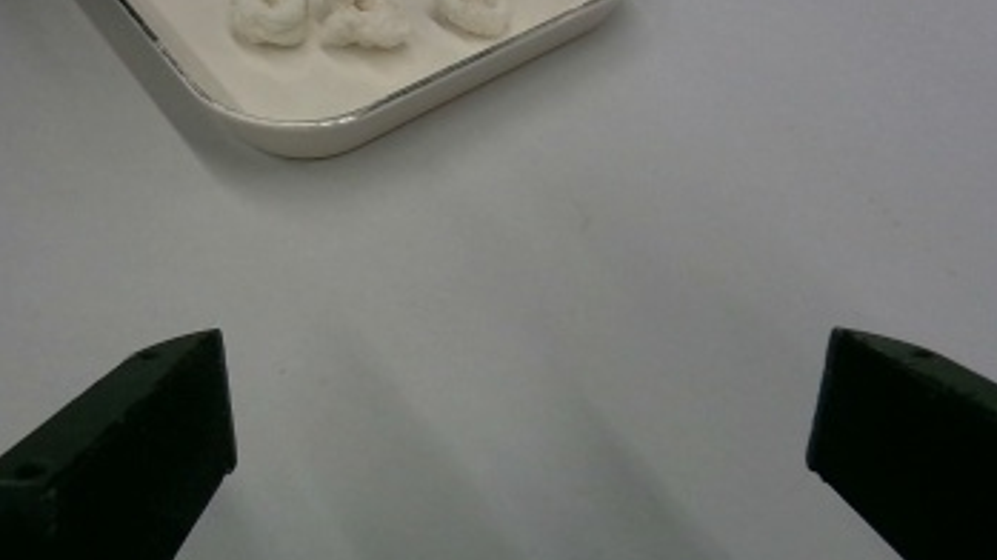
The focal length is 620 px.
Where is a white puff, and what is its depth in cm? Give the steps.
Position in the image: (267, 15)
Edge pixels: (229, 11), (307, 11)
Size in the image = 307 - 229 = 78 px
Physical size ≈ 2.2 cm
Distance from the camera = focal length * physical size / size in the image = 620 * 2.2 / 78 = 17.5 cm
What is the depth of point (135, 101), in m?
0.17
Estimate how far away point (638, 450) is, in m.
0.13
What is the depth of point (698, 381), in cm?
14.2
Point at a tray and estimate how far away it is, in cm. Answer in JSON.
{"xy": [309, 101], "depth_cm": 16.9}
